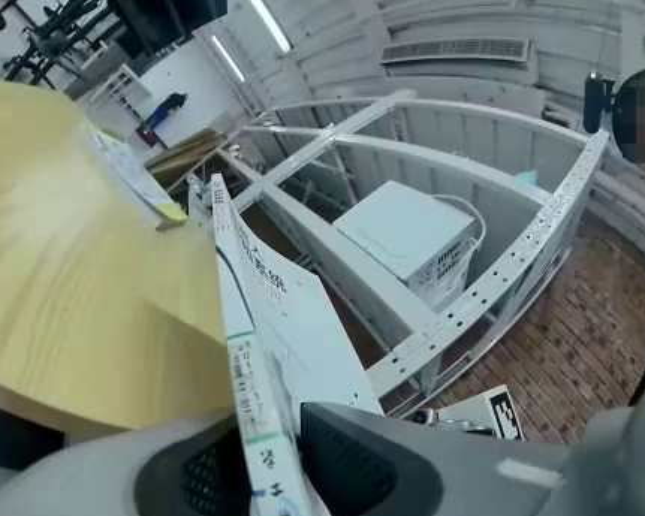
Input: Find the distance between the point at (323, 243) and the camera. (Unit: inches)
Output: 23.1 in, roughly.
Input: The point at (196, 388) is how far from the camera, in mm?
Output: Estimated at 175 mm.
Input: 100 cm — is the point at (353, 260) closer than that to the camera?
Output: yes
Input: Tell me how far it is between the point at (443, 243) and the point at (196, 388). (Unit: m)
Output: roughly 0.516 m
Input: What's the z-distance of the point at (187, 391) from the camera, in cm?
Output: The camera is 16.2 cm from the point at (187, 391).
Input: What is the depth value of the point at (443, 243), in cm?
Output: Approximately 48.0 cm.
